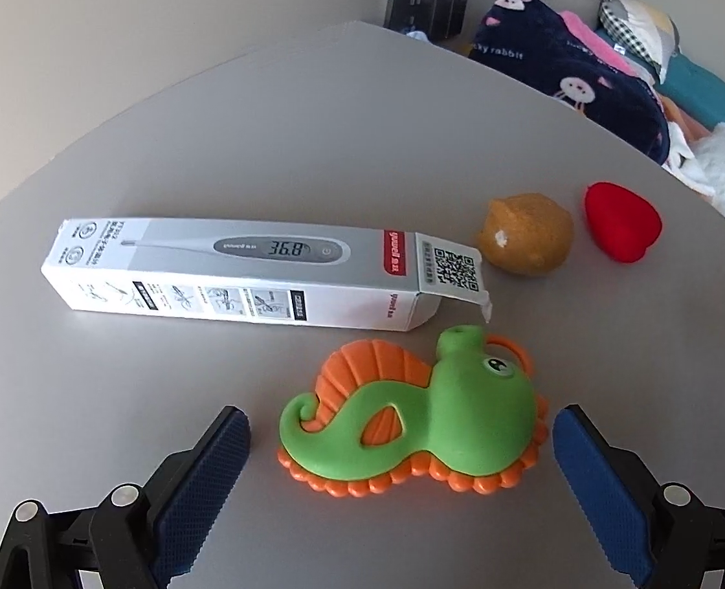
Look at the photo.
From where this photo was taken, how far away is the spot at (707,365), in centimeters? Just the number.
14.3
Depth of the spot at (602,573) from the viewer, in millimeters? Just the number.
93
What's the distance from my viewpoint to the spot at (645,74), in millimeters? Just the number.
1031
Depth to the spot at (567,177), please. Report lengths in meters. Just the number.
0.211
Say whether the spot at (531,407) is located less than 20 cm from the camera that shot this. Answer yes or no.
yes
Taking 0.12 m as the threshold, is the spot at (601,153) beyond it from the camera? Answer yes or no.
yes
